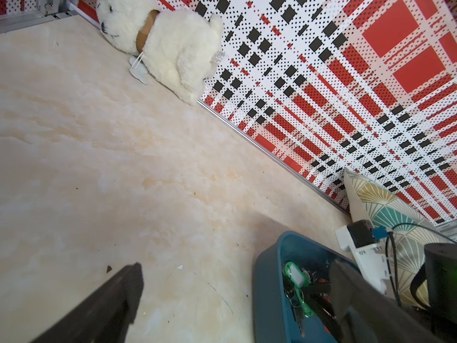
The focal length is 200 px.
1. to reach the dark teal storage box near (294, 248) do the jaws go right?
Yes.
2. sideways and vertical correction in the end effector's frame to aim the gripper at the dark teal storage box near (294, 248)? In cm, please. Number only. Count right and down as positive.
(9.7, 17.7)
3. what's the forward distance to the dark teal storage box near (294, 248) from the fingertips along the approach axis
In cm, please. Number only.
16.9
